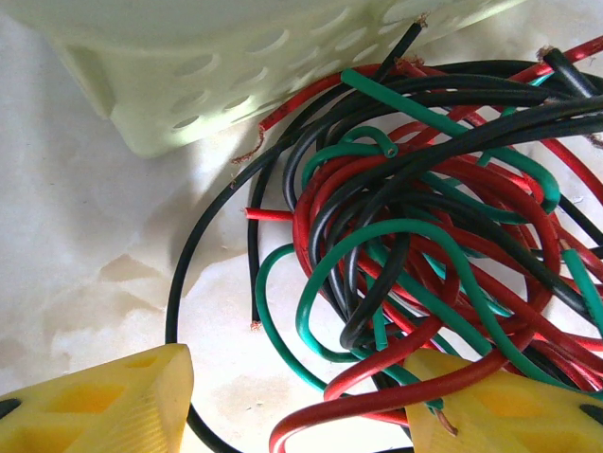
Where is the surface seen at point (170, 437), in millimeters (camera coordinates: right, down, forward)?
(-28, 46, 79)

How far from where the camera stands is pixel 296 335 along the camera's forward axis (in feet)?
0.39

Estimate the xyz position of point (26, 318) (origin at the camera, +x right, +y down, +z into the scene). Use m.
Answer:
(-0.075, 0.025, 0.099)

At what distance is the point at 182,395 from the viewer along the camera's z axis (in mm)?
86

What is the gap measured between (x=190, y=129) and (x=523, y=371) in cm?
9.6

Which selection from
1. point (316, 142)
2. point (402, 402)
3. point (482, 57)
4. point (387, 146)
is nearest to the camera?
point (402, 402)

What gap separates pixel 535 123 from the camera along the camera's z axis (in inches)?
2.90

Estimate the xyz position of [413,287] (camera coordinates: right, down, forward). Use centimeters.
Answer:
(2.3, 1.3, 7.7)

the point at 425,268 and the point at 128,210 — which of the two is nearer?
the point at 425,268

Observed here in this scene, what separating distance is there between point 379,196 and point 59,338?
94 millimetres

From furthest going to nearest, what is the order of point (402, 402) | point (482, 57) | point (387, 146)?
point (482, 57)
point (387, 146)
point (402, 402)

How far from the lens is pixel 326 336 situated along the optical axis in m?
0.12

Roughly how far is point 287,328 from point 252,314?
0.01m

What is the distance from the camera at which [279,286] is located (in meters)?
0.12

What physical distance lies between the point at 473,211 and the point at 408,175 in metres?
0.02

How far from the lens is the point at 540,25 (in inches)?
6.64

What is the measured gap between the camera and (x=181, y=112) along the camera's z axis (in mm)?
84

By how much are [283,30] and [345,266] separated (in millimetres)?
49

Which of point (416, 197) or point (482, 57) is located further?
point (482, 57)

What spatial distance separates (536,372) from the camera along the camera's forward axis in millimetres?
72

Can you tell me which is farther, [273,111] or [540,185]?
[273,111]

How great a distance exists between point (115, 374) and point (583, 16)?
0.24 metres

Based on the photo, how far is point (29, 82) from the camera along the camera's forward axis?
10.5 centimetres
